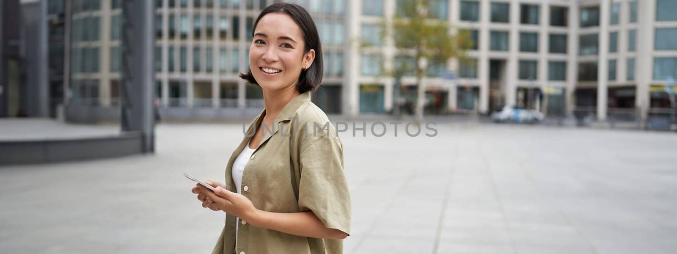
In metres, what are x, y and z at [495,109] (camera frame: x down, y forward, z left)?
(-2.11, 65.81, -18.42)

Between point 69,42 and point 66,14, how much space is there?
71cm

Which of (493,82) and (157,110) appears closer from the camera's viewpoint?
(157,110)

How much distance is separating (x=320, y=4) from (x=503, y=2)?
21.3 meters

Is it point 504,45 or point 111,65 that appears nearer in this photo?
point 111,65

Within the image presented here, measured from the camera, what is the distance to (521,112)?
167 feet

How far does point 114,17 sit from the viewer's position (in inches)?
560

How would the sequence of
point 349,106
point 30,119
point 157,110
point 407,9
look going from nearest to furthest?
point 30,119 < point 157,110 < point 407,9 < point 349,106

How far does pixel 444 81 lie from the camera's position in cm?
6181

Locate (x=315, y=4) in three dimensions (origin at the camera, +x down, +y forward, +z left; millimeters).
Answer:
(-13453, 61312, 2570)

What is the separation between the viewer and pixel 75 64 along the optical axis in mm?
13938

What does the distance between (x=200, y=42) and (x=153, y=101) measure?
4733 centimetres

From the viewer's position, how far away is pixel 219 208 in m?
1.74

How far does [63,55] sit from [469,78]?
53683mm

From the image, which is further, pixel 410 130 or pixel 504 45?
pixel 504 45

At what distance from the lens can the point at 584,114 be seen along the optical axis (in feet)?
143

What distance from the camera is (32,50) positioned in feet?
43.8

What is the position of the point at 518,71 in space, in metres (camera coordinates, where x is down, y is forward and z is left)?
(-6.42, 65.12, -20.98)

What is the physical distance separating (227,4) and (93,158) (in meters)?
48.2

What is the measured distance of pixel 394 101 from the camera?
198 feet

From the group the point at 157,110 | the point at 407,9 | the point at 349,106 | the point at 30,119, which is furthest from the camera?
the point at 349,106

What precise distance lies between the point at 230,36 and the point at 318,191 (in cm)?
6041

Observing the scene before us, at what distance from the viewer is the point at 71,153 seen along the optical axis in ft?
42.7
